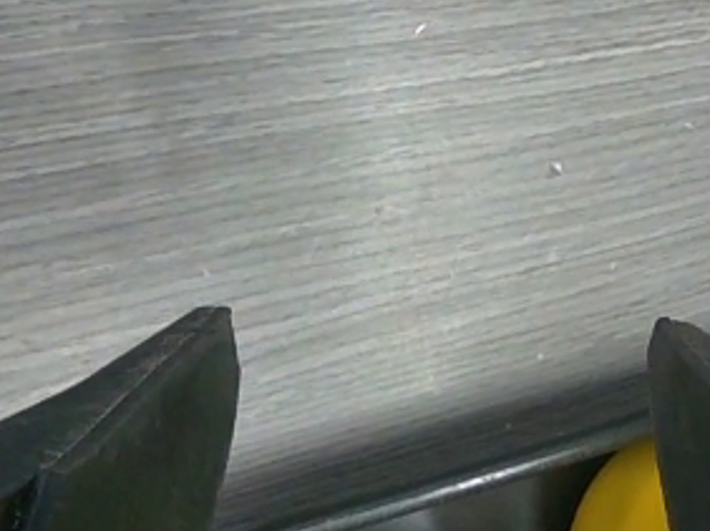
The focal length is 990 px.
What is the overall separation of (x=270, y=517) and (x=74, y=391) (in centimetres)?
15.1

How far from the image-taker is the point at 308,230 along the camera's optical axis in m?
0.240

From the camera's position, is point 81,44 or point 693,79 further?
point 693,79

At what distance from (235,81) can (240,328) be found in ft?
0.191

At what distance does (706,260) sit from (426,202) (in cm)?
9.5

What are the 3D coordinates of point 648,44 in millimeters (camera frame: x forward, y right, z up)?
(261, 80, 60)

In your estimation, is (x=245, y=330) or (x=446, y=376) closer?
(x=245, y=330)

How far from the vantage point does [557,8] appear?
249 mm

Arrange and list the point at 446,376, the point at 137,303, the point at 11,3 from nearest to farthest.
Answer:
the point at 11,3 < the point at 137,303 < the point at 446,376

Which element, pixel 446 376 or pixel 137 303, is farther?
pixel 446 376

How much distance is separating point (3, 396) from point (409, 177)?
0.105m

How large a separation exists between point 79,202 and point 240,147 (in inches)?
1.46

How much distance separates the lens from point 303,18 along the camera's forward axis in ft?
0.744

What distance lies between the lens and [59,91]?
0.213 metres

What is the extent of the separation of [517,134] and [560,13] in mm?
33

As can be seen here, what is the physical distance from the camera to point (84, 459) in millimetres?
92

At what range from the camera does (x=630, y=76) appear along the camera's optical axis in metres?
0.261

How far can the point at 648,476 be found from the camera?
10.49 inches

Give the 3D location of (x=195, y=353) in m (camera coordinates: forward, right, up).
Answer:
(0.128, -0.020, -0.011)

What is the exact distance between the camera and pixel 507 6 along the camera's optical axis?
0.244 metres

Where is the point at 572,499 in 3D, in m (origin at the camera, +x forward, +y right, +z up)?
(0.286, 0.064, -0.068)

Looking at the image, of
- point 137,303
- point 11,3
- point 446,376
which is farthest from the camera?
point 446,376

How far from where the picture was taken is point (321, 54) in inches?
9.06
